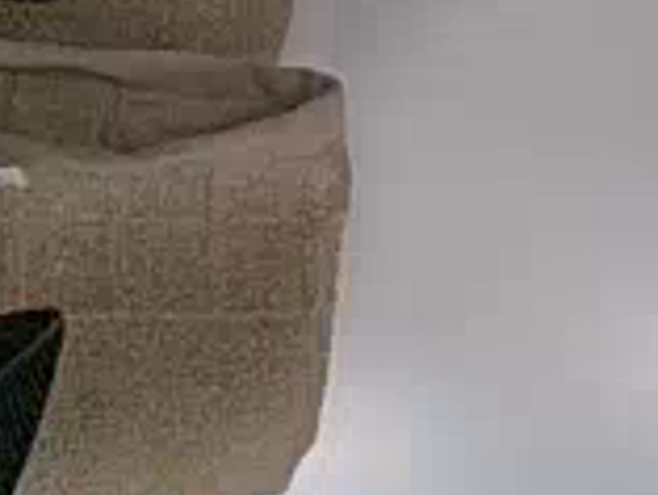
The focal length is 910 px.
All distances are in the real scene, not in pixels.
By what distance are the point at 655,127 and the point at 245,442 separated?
0.249 meters

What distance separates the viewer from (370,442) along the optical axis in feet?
1.388

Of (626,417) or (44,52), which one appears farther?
(626,417)

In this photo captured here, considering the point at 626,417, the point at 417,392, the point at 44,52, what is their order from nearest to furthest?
the point at 44,52
the point at 417,392
the point at 626,417

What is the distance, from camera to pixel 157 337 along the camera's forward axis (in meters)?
0.291

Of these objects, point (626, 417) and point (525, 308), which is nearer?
point (525, 308)

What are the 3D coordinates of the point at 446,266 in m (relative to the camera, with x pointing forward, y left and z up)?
(0.402, -0.052, -0.008)

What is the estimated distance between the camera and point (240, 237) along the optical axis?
0.288m

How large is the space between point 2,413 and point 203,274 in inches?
4.71

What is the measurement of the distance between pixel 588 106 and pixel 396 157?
102mm

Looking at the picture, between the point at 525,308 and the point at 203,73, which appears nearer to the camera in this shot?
the point at 203,73

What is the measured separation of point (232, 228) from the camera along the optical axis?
0.286 meters

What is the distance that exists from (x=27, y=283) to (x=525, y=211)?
0.225 metres

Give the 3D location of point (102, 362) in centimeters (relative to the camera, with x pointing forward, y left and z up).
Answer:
(28.8, 6.9, -3.4)

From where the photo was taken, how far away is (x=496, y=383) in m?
0.446

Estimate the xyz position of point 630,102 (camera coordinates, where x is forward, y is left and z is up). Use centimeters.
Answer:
(41.4, -14.1, 6.8)

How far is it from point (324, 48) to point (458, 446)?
218 millimetres

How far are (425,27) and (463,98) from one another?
37mm

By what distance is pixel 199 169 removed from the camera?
0.271 meters

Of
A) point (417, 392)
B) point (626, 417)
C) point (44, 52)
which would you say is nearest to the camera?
point (44, 52)

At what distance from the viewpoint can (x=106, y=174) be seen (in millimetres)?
263

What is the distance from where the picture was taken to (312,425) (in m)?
0.330

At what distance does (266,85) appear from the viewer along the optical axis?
283mm
